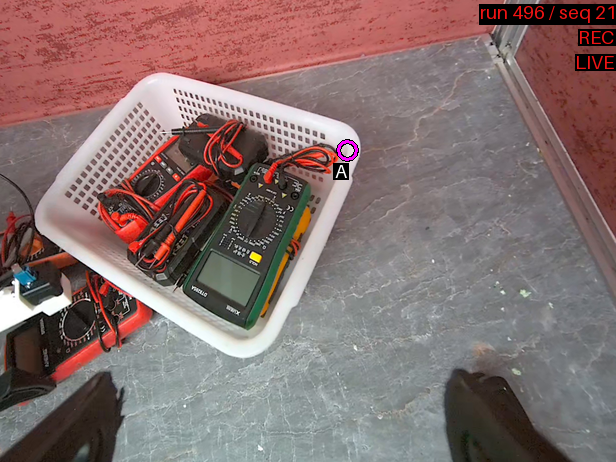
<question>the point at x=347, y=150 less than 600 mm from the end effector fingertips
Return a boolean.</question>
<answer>True</answer>
